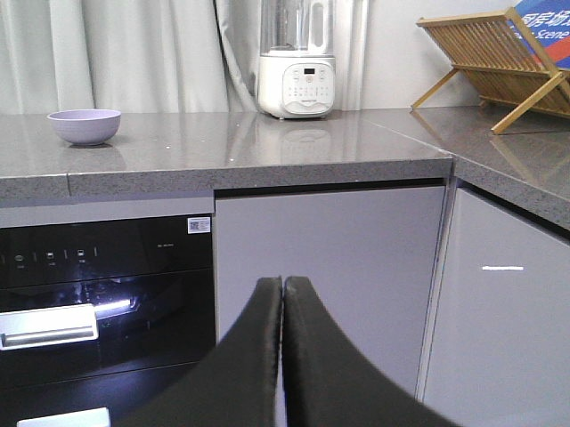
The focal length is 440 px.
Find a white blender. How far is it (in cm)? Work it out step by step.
Location: (296, 84)
Opposite edges: (260, 59), (334, 59)
Span in the image = 334 - 260 = 74 px
Actual span ≈ 20.0 cm
Depth = focal length · actual span / span in the image = 440 · 20.0 / 74 = 118.9 cm
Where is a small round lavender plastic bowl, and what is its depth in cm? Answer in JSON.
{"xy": [77, 126], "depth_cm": 83.3}
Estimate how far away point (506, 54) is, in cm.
110.8
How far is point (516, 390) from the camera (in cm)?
73.5
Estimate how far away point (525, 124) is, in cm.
114.4
